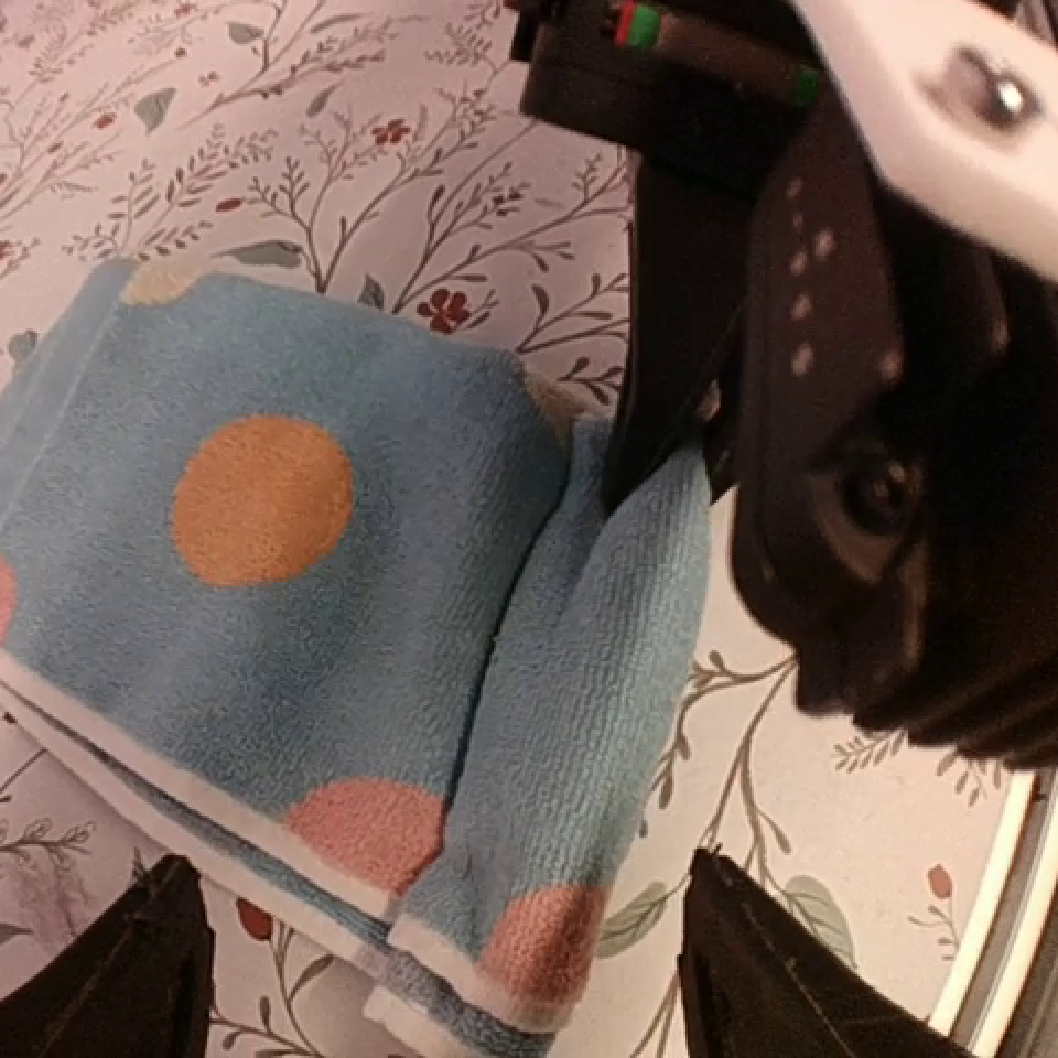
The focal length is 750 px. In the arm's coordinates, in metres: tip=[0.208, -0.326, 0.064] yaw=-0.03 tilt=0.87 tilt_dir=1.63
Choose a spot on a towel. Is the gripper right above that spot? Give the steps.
Towel: at (276, 552)
Spot straight below the gripper: (465, 884)
Offset right in the image ~ -0.045 m
Offset up in the image ~ 0.072 m
Image right, in the arm's axes = (cos(yaw), sin(yaw)) = (cos(-0.03), sin(-0.03)) = (1.000, -0.030)
Image up, in the arm's axes = (-sin(yaw), cos(yaw)) = (0.030, 1.000)
Move = offset right * image right + offset up * image up = -0.045 * (1.000, -0.030) + 0.072 * (0.030, 1.000) = (-0.043, 0.073) m
Goal = tip + move = (0.208, -0.326) + (-0.043, 0.073) = (0.165, -0.253) m
Length of the move = sqrt((-0.043)**2 + 0.073**2) = 0.085 m
Lined up (within 0.02 m)? 0.085 >= 0.02, so no
